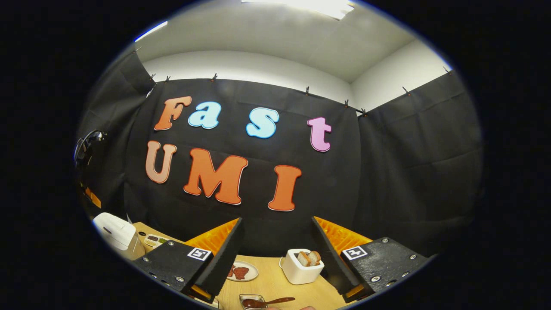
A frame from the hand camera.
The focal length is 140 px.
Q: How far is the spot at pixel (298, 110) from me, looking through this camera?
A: The distance from the camera to the spot at pixel (298, 110) comes out to 0.928 m.
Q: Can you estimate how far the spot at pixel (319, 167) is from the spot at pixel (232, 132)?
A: The estimated distance from the spot at pixel (319, 167) to the spot at pixel (232, 132) is 0.596 m.
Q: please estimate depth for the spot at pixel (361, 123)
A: From where the picture was taken, the spot at pixel (361, 123) is about 1.075 m away.
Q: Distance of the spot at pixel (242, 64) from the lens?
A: From where the picture was taken, the spot at pixel (242, 64) is about 1.567 m away.
